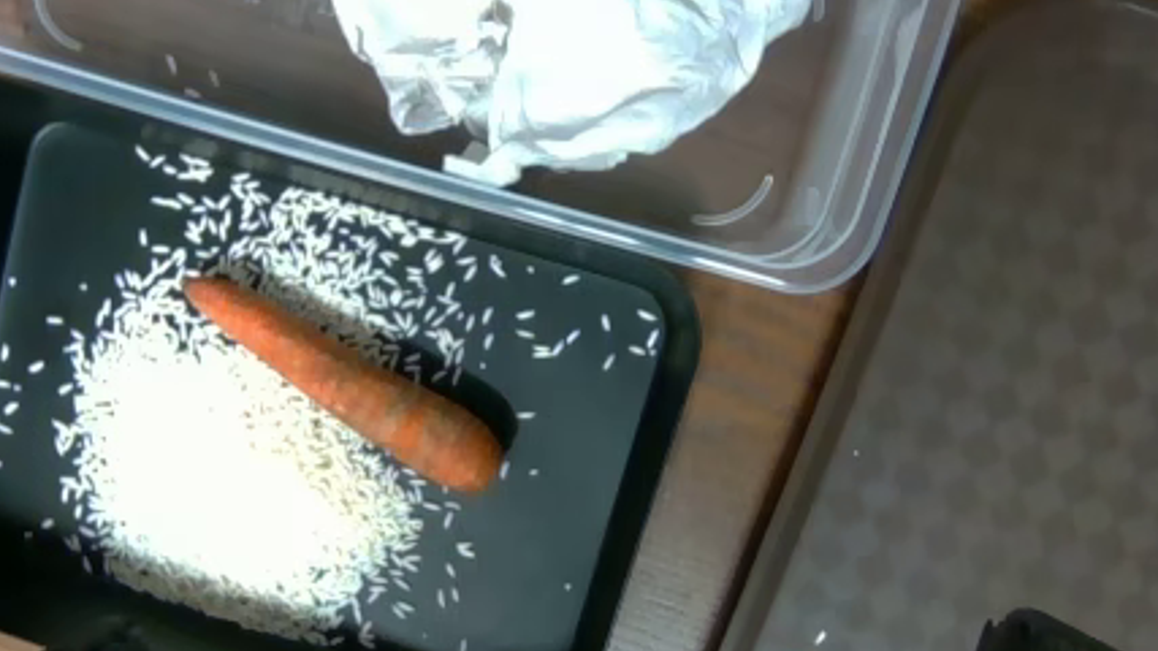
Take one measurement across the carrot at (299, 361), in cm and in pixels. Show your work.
Actual size ≈ 12.6 cm
Opposite edges: (191, 301), (496, 471)
Size in the image = √((496 − 191)² + (471 − 301)²) = 349 px
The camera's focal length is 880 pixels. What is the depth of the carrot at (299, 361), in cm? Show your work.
Distance from the camera = focal length × actual size ÷ size in the image = 880 × 12.6 ÷ 349 = 31.8 cm
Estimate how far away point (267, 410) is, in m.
0.331
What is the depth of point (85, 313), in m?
0.335
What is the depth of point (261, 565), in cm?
33.7
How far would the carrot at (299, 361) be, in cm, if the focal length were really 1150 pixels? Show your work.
Distance from the camera = focal length × actual size ÷ size in the image = 1150 × 12.6 ÷ 349 = 41.5 cm
